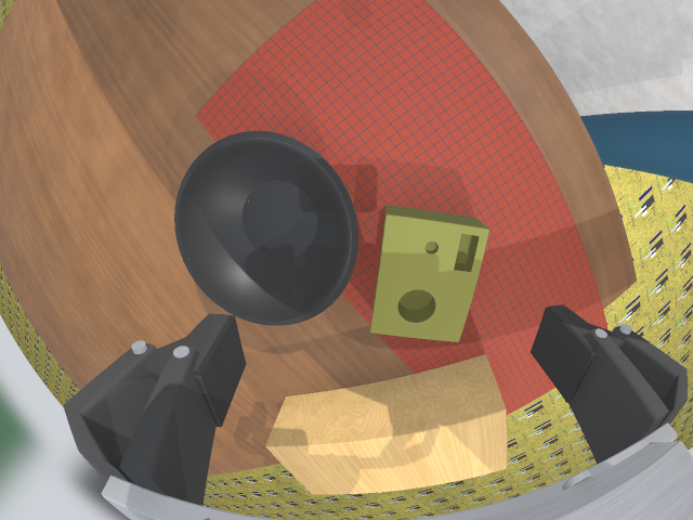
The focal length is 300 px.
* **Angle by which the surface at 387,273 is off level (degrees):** 0
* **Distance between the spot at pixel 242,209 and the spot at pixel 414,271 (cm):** 14.8
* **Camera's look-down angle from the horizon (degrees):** 68
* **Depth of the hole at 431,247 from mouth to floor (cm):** 0.7
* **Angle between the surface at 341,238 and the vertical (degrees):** 36
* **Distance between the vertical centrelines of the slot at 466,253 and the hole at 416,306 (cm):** 5.3
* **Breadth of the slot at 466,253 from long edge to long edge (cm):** 1.3
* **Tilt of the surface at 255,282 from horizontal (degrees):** 48
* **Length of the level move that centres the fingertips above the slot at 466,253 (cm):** 5.0
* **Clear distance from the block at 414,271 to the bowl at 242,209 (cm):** 1.7
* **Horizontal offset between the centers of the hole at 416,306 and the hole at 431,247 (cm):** 4.6
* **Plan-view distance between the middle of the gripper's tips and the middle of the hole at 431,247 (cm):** 2.5
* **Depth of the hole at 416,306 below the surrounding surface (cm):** 1.9
